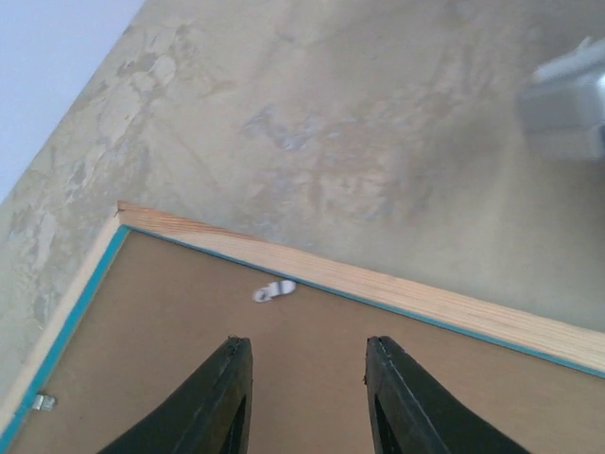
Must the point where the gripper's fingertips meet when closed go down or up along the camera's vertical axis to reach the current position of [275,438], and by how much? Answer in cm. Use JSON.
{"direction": "down", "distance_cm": 6.6}

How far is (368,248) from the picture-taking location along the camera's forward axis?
0.199m

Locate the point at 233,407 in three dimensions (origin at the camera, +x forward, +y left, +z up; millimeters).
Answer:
(78, 15, -38)

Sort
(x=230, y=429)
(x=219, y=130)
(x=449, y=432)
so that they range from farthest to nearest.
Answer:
(x=219, y=130)
(x=230, y=429)
(x=449, y=432)

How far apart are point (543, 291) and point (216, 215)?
187mm

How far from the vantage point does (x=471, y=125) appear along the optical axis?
0.209 meters

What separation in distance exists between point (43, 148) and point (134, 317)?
226 millimetres

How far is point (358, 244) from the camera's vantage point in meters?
0.202

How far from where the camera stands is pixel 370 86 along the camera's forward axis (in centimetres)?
24.6

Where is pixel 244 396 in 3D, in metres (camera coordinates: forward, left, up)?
(0.089, 0.014, -0.041)

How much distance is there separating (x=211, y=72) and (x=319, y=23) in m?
0.098

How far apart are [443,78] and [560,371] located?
17.2 centimetres

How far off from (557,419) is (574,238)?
0.078 metres

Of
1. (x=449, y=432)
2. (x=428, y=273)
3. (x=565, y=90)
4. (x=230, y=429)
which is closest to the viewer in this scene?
(x=449, y=432)

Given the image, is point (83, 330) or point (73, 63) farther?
point (73, 63)

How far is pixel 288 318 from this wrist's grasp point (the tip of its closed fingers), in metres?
0.104

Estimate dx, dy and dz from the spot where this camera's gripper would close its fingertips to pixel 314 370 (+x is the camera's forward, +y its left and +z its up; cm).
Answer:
(8.7, -0.4, -3.6)

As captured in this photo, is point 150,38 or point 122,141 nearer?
point 122,141

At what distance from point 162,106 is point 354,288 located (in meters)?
0.234

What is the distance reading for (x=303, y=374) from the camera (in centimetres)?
18.3

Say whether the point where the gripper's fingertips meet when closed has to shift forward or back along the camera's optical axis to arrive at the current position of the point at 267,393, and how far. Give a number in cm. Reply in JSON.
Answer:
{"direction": "forward", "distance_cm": 8.9}

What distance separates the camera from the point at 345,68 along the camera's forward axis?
0.261m

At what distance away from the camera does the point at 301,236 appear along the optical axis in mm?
216

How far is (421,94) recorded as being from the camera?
9.04 inches

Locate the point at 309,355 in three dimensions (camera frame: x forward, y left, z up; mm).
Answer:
(186, -3, -64)

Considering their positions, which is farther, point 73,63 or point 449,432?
point 73,63

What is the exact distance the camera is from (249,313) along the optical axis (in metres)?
0.206
